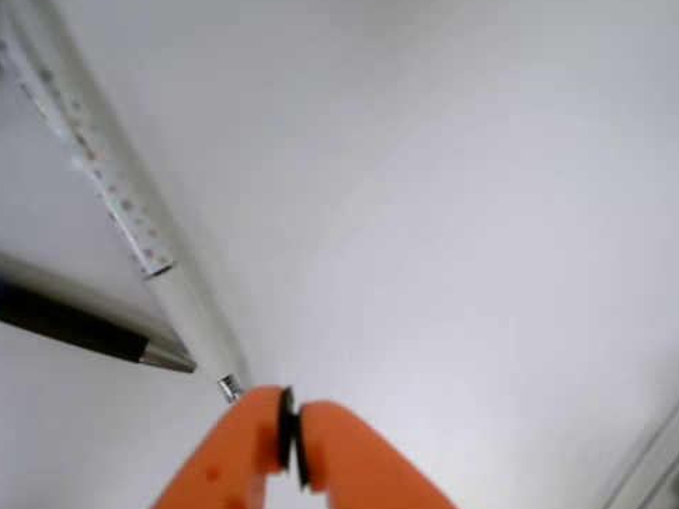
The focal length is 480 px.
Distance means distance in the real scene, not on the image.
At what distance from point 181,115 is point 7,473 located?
0.119 meters

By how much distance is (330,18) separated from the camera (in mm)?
146

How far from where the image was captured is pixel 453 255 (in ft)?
0.568

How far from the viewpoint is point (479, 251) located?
0.176 metres

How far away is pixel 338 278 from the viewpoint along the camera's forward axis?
0.531 feet

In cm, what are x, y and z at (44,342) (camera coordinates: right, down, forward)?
(-8.6, 2.6, 13.9)

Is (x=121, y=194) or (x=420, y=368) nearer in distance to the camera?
(x=121, y=194)

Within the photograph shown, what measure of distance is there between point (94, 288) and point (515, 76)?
15.2cm

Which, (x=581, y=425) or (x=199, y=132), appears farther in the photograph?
(x=581, y=425)

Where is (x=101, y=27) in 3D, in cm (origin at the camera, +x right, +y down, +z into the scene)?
(-6.2, -5.9, 13.0)

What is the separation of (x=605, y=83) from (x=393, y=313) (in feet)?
0.377

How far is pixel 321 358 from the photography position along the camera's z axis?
0.165 metres

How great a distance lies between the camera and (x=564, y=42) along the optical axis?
0.170 meters

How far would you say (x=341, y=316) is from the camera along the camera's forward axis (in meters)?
0.165

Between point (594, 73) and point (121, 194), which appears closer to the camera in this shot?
point (121, 194)

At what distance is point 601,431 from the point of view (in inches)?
8.29

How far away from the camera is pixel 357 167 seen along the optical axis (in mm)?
157

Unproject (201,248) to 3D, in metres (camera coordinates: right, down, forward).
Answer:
(-0.042, -0.002, 0.147)

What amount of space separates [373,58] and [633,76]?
0.104m

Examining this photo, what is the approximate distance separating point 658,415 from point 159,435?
21.7 centimetres

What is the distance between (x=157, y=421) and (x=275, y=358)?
1.65 inches
